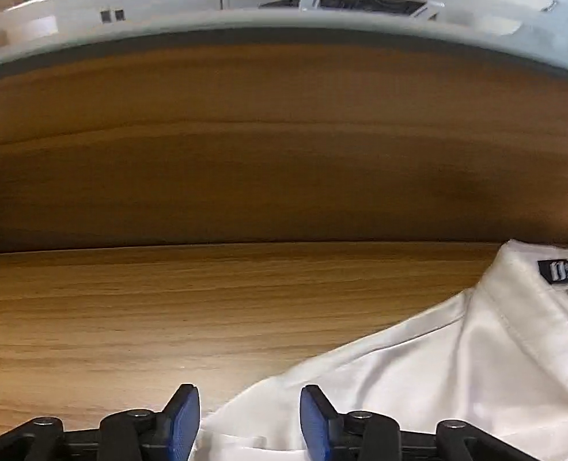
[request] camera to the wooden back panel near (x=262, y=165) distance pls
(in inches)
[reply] 9.5 in from the camera.
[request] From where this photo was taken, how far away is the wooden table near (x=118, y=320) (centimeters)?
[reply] Somewhere near 23.8 cm.
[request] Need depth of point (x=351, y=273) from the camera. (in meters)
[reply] Point (x=351, y=273) sits about 0.268 m away.
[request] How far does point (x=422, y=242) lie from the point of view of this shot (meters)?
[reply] Close to 0.288 m.
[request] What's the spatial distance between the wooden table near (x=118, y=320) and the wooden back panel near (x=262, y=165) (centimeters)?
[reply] Roughly 12.3 cm in a straight line.
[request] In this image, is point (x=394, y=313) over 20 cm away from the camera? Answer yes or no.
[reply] Yes.
